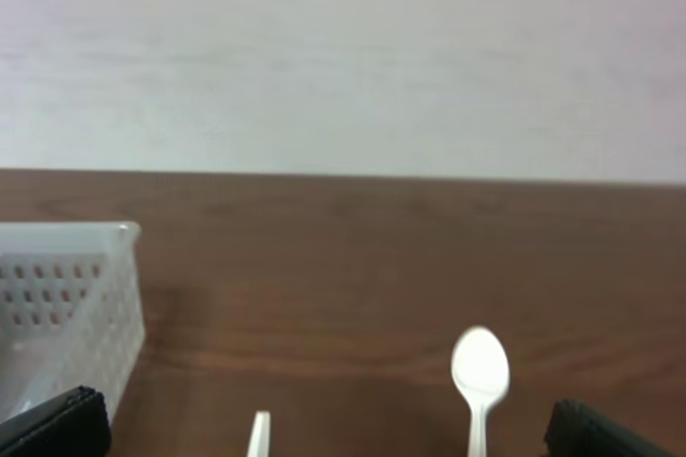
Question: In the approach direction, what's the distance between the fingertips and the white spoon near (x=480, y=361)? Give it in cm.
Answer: 20.1 centimeters

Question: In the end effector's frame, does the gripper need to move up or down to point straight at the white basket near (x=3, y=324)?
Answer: Down

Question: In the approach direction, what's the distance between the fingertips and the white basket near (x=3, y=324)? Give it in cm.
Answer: 21.9 centimeters

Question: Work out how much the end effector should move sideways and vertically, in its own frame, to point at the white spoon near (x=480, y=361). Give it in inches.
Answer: Right: 4.3 inches and down: 5.2 inches

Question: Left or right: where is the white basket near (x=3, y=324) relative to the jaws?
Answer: Left

